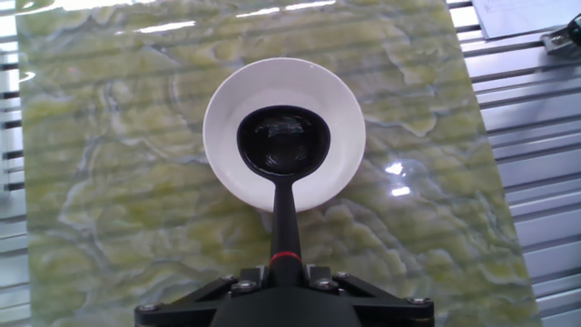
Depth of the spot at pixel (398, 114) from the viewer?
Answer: around 56.3 cm
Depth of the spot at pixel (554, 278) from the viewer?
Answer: around 53.2 cm
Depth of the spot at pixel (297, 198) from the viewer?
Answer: around 47.0 cm
